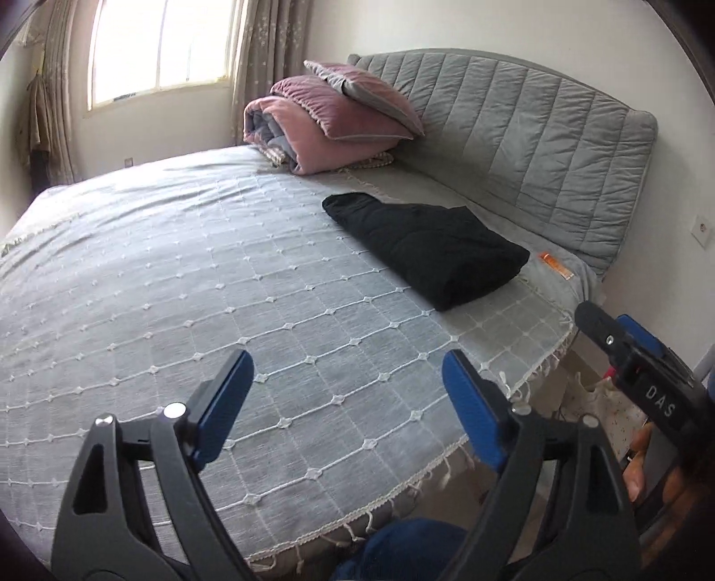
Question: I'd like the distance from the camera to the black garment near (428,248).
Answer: Roughly 46.6 cm.

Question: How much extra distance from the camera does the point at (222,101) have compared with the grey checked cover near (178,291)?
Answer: I'd say 136.4 cm.

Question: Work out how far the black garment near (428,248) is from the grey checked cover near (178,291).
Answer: Somewhere around 44.3 cm.

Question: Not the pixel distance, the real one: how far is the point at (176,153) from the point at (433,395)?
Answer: Somewhere around 246.0 cm.

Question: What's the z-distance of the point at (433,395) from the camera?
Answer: 32.6 cm, roughly.

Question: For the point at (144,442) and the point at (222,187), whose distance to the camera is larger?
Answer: I think the point at (222,187).

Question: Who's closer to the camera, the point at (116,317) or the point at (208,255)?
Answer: Going with the point at (116,317).

